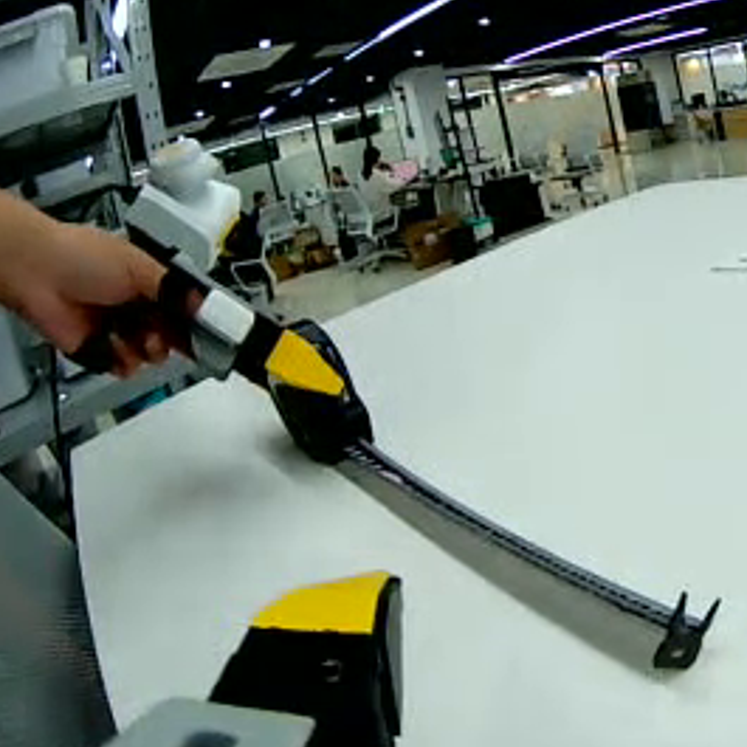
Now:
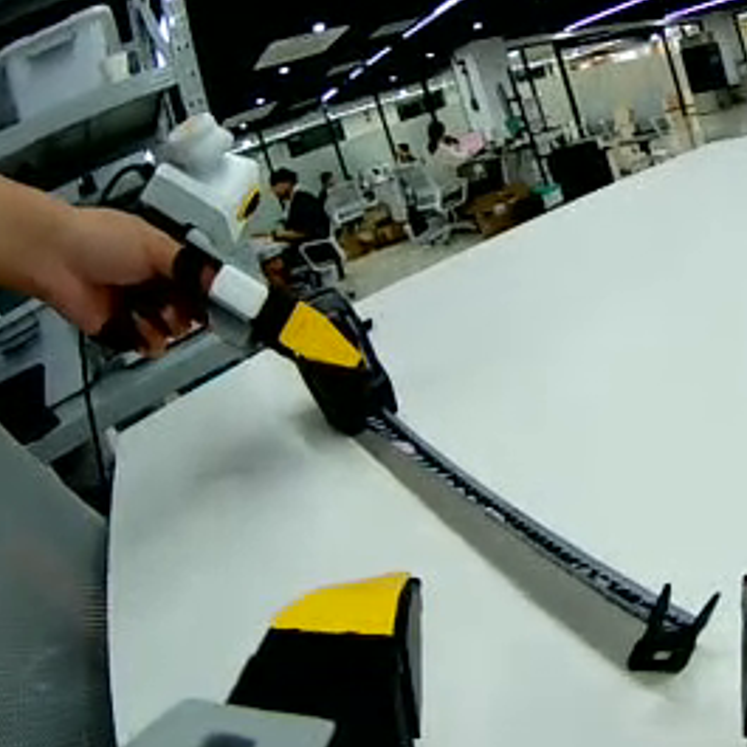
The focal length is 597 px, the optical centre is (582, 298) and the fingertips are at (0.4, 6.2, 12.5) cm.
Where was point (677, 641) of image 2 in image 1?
[688, 643]
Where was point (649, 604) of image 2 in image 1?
[662, 612]
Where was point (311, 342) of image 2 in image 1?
[298, 370]
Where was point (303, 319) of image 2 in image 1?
[289, 348]
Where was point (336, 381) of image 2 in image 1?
[313, 410]
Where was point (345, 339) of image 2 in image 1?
[330, 369]
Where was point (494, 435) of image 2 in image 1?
[477, 465]
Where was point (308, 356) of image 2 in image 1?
[294, 384]
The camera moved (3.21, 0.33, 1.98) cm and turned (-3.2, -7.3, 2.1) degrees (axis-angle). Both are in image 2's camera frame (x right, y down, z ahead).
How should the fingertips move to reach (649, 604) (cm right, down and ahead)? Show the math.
Match in image 1: (662, 612)
Lens distortion: large, but it mostly cancels out here
Corrected for the turn = (662, 612) rotated by (3.2, 7.3, -2.1) degrees = (749, 574)
Parallax in x = 749 - 649 = 100 px
Pixels from centre = 749 - 582 = 167 px
Depth = (focal length × move right - pixels from centre × move ahead) / parallax = (597 × 3.21 - 167 × 1.98) / 100 = (1916.37 - 330.66) / 100 = 1585.71 / 100 = 15.9 cm
Right of the camera ≈ 2.0 cm
Down from the camera ≈ 9.0 cm
From the fingertips = (right, down, depth) - fingertips = (2.0, 9.0, 15.9) - (0.4, 6.2, 12.5) = (1.6, 2.8, 3.4) cm
Between the fingers? no
